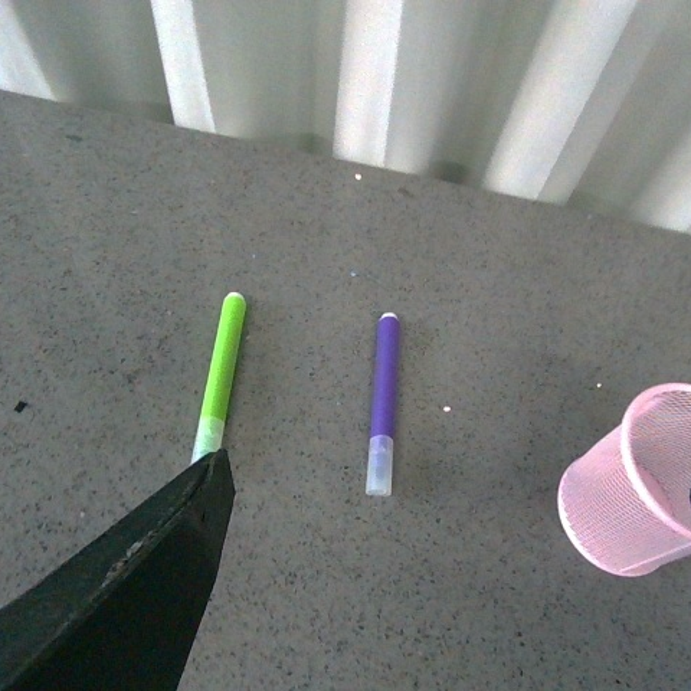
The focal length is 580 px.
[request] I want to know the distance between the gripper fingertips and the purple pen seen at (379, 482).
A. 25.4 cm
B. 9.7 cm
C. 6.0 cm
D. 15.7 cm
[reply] A
